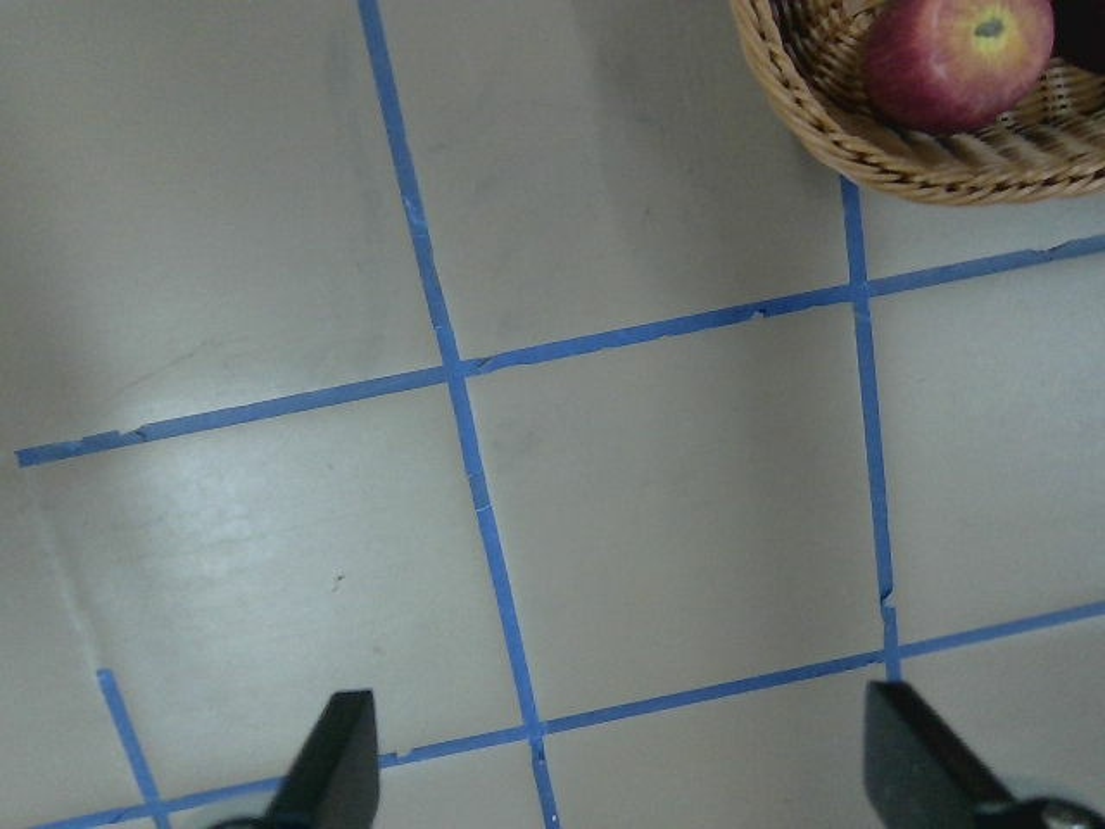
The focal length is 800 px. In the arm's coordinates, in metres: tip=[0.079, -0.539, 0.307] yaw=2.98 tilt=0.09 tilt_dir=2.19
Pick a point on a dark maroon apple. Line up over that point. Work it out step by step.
Dark maroon apple: at (950, 64)
Spot straight below the gripper: (542, 421)
Gap right in the picture ≈ 0.185 m
Gap up in the picture ≈ 0.174 m
Picture right, in the arm's axes = (cos(yaw), sin(yaw)) = (cos(2.98), sin(2.98)) = (-0.987, 0.161)
Picture up, in the arm's axes = (-sin(yaw), cos(yaw)) = (-0.161, -0.987)
Move = gap right · picture right + gap up · picture up = 0.185 · (-0.987, 0.161) + 0.174 · (-0.161, -0.987) = (-0.211, -0.142) m
Target = tip + move = (0.079, -0.539) + (-0.211, -0.142) = (-0.132, -0.681) m
Length of the move = √((-0.211)² + (-0.142)²) = 0.254 m
Already lined up (within 0.02 m)? 0.254 ≥ 0.02, so no
